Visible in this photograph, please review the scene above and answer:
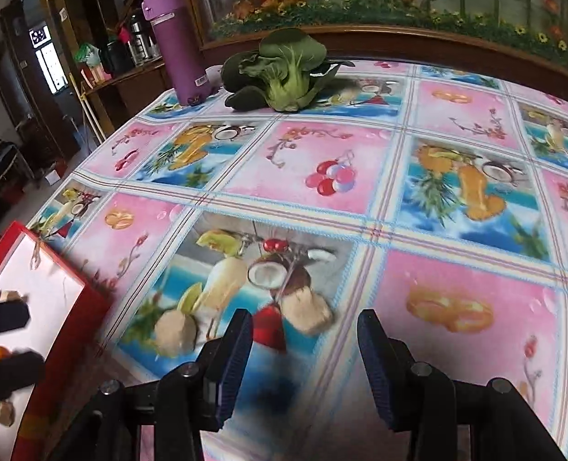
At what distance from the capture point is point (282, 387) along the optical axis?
12.4cm

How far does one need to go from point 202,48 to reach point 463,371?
1.50 metres

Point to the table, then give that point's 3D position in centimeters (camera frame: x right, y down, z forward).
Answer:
(468, 227), at (12.5, -0.3, 16.3)

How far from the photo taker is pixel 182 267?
0.19 m

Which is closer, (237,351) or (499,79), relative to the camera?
(237,351)

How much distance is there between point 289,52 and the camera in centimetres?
27.3

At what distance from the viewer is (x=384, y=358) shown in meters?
0.08

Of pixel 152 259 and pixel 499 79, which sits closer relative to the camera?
pixel 152 259

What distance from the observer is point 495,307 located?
12.3cm

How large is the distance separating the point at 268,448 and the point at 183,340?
0.241ft

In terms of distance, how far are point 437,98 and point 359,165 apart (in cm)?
18.4

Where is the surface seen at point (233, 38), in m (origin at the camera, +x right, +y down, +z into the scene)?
(-0.255, -0.908, 1.086)

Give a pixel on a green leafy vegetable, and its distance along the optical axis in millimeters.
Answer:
[288, 68], 279 millimeters

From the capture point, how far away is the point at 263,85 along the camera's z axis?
29.9cm

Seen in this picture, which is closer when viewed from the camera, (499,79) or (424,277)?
(424,277)

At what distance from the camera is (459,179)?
0.637ft

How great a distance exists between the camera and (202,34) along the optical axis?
111.8 cm

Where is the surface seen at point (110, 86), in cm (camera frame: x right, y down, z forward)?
(-128.6, -106.0, 157.1)

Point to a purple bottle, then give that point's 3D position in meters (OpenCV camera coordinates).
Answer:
[183, 49], at (-0.166, -0.290, 0.362)

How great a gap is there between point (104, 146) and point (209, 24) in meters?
1.16

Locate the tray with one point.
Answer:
(62, 386)
